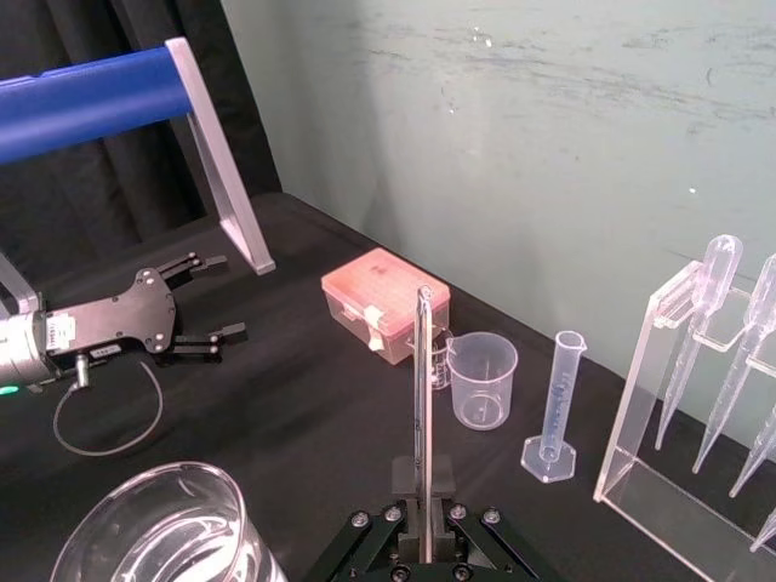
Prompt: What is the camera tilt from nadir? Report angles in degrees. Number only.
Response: 53

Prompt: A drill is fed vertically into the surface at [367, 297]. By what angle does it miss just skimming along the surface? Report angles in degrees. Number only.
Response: 85

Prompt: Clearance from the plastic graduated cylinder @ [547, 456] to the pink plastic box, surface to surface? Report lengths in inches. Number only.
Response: 5.4

